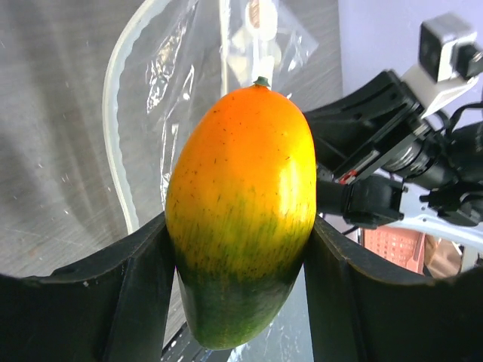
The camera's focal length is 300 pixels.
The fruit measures 55 mm across.
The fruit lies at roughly 94 mm from the camera.
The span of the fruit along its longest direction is 106 mm.
